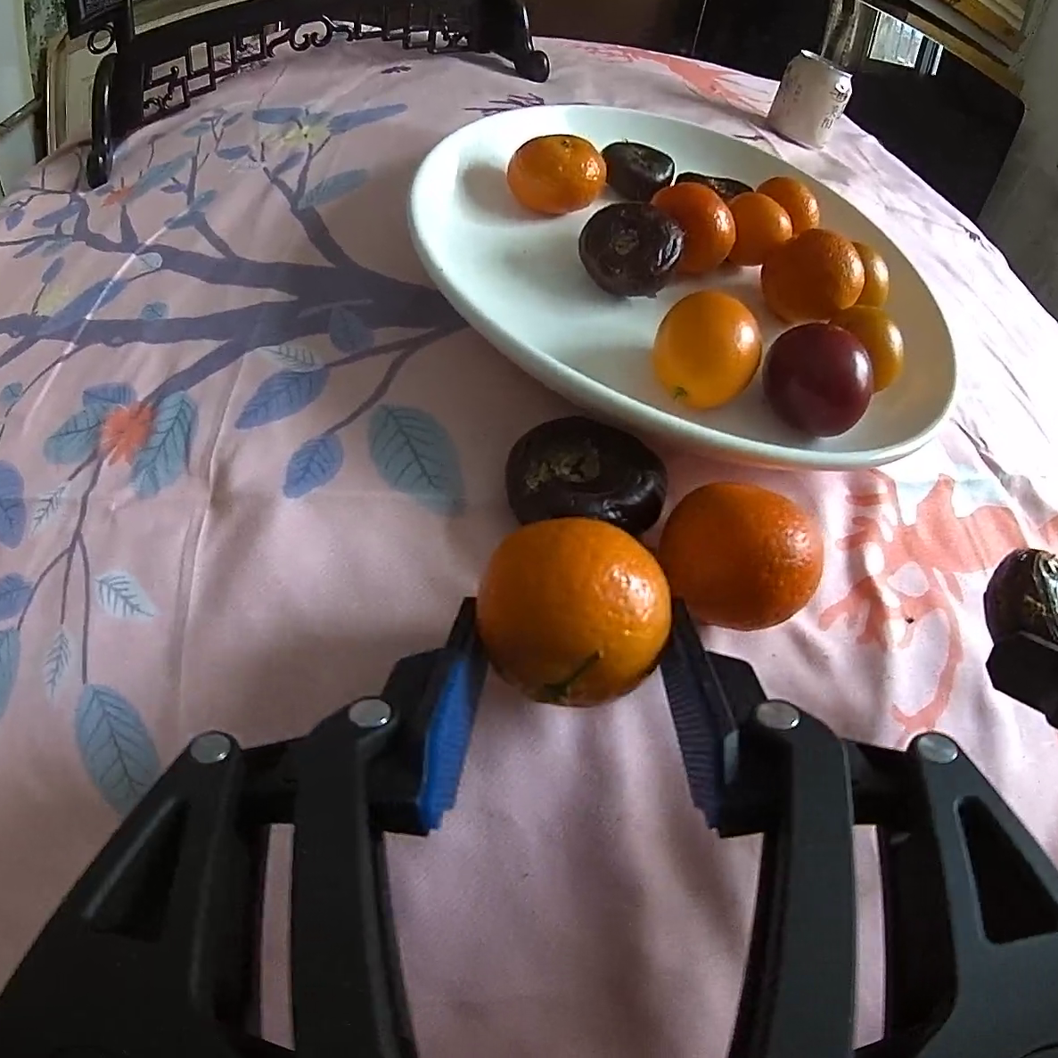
Prompt: For a two-finger grasp, how wide is the orange at [573, 599]? Give it in millimetres. No need to be exact.
Response: 38

Prompt: The orange at [573, 599] from the dark fruit at [816, 365], distance? Give it in millimetres. No need to be exact.
Response: 121

Prompt: Work out how far the dark fruit at [816, 365] is from the camera's viewpoint. Give it in millimetres. No need to be exact.
Response: 165

Prompt: distance camera the orange at [573, 599]
Give it in millimetres. No need to be exact.
Response: 96

Prompt: Camera distance of the white plate? Give it in millimetres. No need to be exact.
Response: 207

